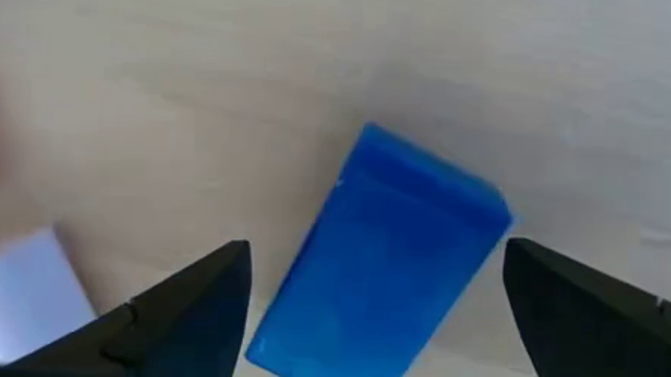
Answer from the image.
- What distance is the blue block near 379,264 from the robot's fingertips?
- My estimate: 0.004 m.
